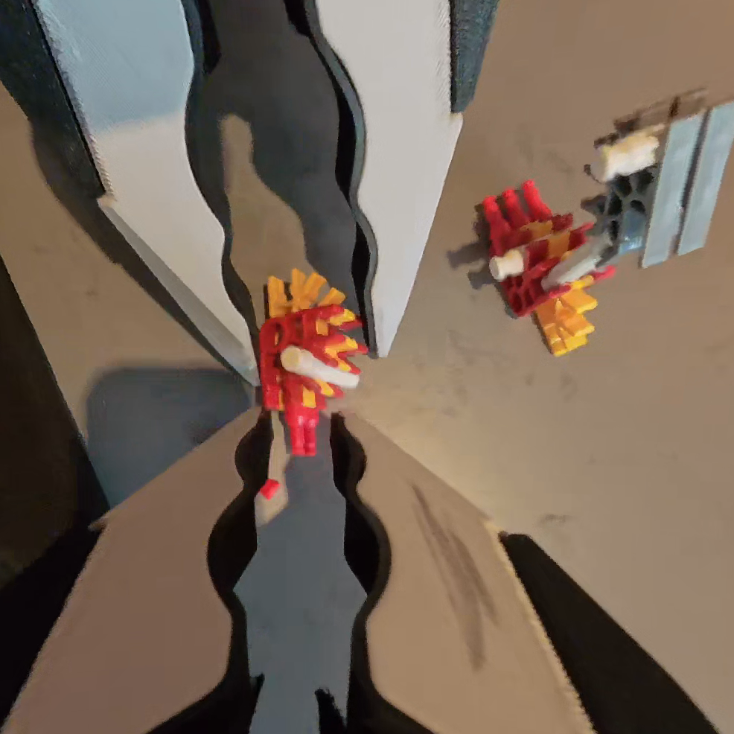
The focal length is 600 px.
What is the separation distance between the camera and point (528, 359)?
19.0cm

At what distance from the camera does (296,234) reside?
0.189 metres

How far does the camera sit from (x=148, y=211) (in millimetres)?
131

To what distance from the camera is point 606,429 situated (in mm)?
189

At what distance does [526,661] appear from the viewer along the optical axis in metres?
0.071

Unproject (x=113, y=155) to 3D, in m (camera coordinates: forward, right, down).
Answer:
(0.124, -0.051, -0.040)

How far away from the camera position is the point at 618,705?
0.217 feet

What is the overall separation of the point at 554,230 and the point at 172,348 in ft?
0.372

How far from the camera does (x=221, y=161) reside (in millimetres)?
190

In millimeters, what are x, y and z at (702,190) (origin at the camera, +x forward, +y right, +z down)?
(134, 64, -32)

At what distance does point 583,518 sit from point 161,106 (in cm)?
15.3

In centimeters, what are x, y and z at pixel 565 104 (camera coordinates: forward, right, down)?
(20.8, 5.8, -7.5)

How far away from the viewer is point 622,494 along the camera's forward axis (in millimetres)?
185

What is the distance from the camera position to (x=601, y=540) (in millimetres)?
181
